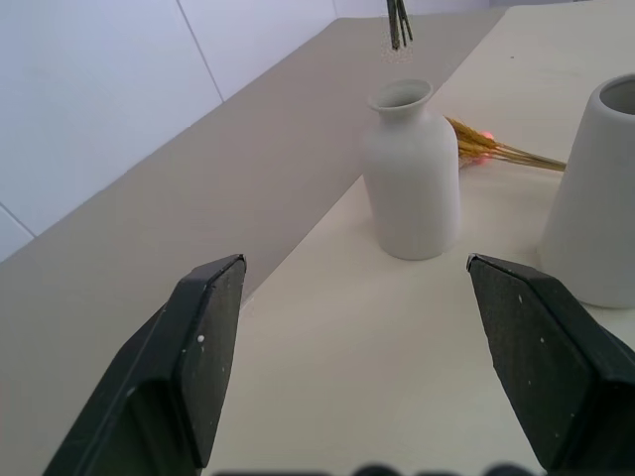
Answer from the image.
[request] Of the two, the spot at (526, 351) and the spot at (224, 80), which one is farther back?
[reply] the spot at (224, 80)
[request] Is the spot at (285, 60) further back in the scene than the spot at (118, 109)?
[reply] yes
[request] Along the viewing direction, how far away is the spot at (116, 160)?
[reply] approximately 25.4 inches
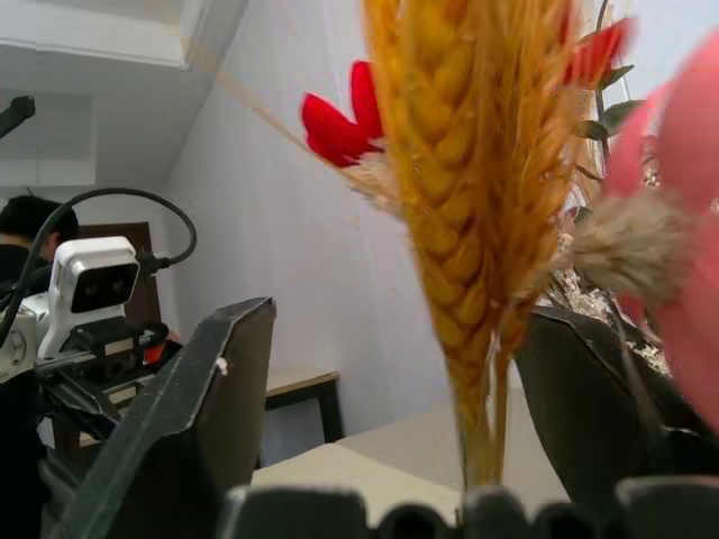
[request] Of the two, the spot at (458, 206) and the spot at (121, 301), which one is farther back?
[reply] the spot at (121, 301)
[request] Is the spot at (71, 374) further back in the scene than the spot at (410, 145)?
[reply] yes
[request] Along the viewing direction, how far away is the spot at (142, 364)?
[reply] approximately 11.1 inches
